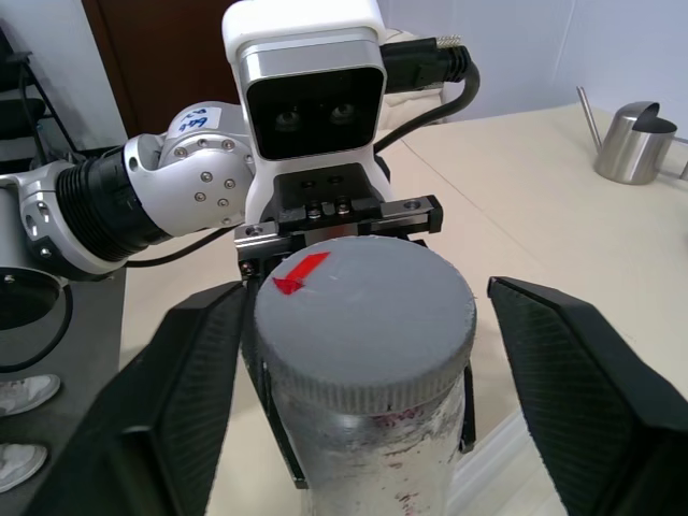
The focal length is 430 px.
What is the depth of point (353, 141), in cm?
14.8
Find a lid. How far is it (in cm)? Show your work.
Pixel: (367, 317)
Edge pixels: (257, 325), (474, 325)
Span in the image = 474 − 257 = 217 px
Physical span ≈ 4.1 cm
Distance from the camera = focal length × physical span ÷ span in the image = 430 × 4.1 ÷ 217 = 8.1 cm
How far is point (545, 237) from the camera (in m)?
0.45
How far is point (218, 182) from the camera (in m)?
0.21
